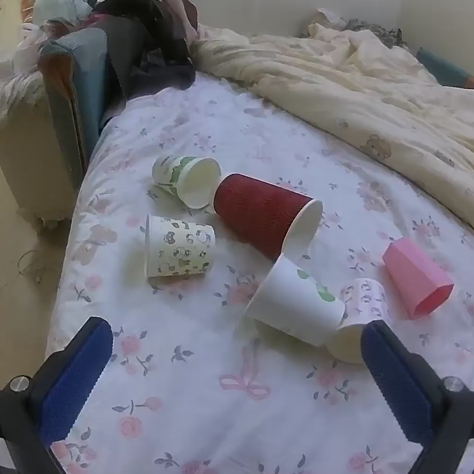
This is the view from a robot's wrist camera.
1. To keep a tool well away from the white paper cup at (290, 302), on which side of the pink-patterned paper cup at (423, 285) should it wait, left or right in the image?
Right.
2. Listing them right to left as the camera sees them, which should I name first, the white paper cup at (290, 302) or the pink-patterned paper cup at (423, 285)?
The pink-patterned paper cup.
